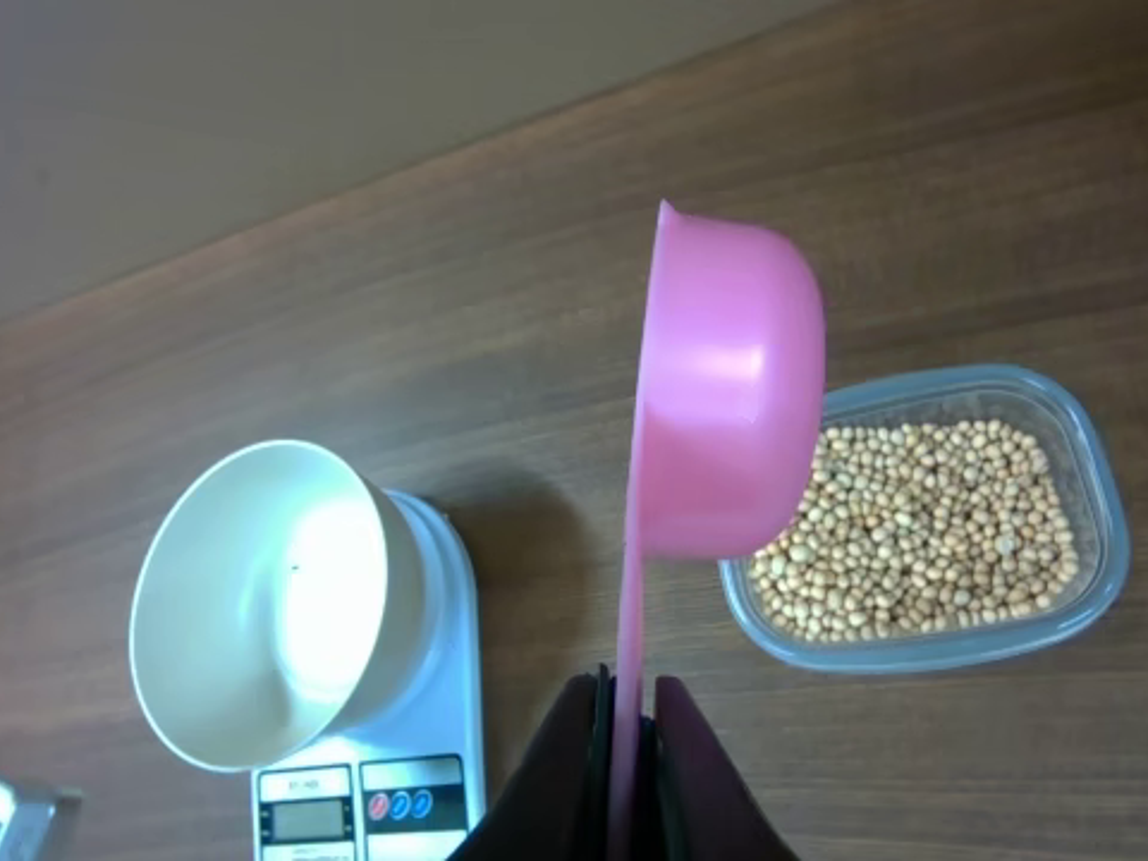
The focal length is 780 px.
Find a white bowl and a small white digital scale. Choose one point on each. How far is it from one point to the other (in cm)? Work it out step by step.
White bowl: pixel (278, 608), depth ~ 46.5 cm
Small white digital scale: pixel (374, 797), depth ~ 42.8 cm
Offset across the image ~ 11.9 cm
Depth offset = 46.5 - 42.8 = 3.7 cm
Total distance = sqrt(offset across the image**2 + depth offset**2) = sqrt(11.9**2 + 3.7**2) = 12.5 cm
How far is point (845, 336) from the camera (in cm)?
43.2
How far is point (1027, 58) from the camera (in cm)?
44.2
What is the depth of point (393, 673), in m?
0.39
